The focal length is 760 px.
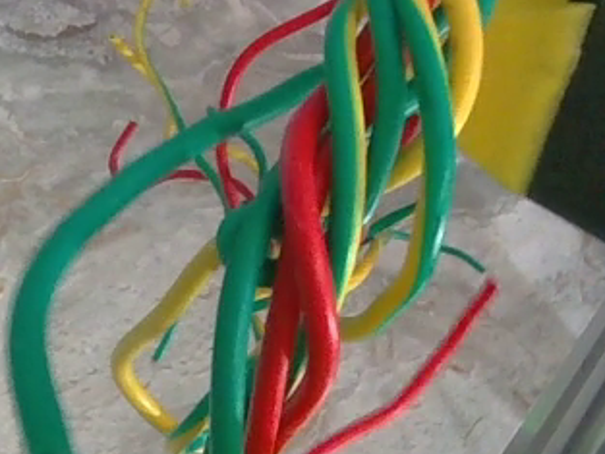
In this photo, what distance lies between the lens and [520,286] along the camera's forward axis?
1.361ft

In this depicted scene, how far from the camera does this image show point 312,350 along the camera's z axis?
0.247 feet

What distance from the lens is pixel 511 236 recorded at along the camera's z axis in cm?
42.4

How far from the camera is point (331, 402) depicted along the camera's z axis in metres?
0.324

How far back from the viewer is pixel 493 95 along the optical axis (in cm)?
13.4

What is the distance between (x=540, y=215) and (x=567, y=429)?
0.118 metres

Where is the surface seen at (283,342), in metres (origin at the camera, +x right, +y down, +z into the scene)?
(-0.002, 0.012, 0.076)

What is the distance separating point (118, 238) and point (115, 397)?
6.1cm

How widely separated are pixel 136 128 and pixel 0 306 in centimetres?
9.5

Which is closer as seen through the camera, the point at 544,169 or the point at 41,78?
the point at 544,169

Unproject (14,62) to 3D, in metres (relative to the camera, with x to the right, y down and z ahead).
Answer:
(-0.114, -0.065, 0.290)

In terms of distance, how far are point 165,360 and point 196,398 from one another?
1.9cm

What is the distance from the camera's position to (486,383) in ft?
1.245

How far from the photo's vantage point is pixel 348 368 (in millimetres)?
336

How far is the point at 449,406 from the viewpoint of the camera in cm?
36.1

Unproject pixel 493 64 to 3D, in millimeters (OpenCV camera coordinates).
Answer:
(32, -27, 132)

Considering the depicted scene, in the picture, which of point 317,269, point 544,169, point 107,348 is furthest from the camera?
point 107,348

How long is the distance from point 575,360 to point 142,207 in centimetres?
25.4

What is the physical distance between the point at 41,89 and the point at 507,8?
216mm

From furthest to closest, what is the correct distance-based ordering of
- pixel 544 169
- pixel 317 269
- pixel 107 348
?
pixel 107 348 > pixel 544 169 > pixel 317 269

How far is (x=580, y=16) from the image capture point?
12.3 centimetres

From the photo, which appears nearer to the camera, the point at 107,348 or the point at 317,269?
the point at 317,269
